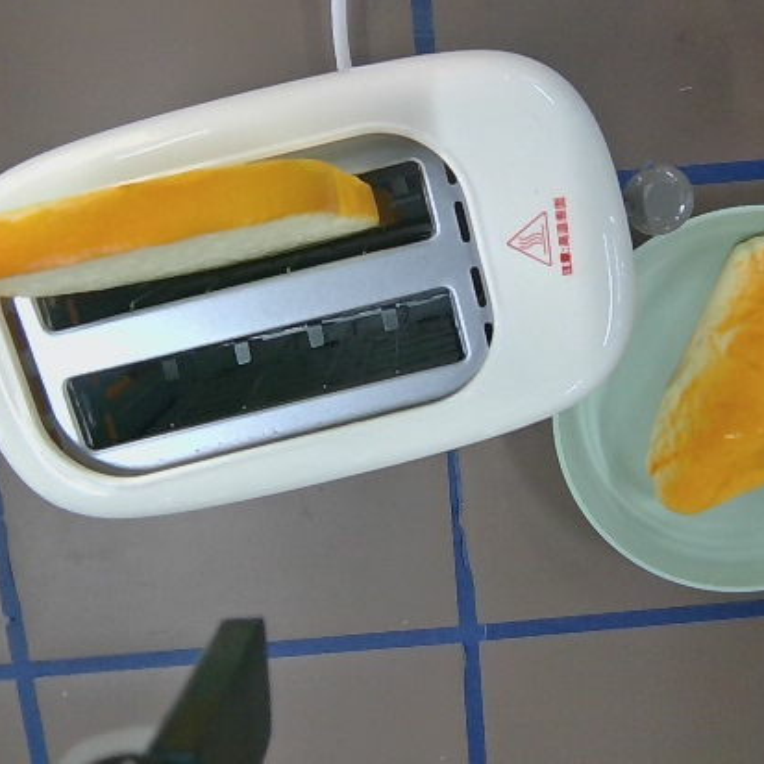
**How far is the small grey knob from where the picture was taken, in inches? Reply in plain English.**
11.6 inches.

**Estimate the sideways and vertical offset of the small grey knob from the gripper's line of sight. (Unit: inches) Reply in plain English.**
It needs 2.3 inches right and 3.3 inches up.

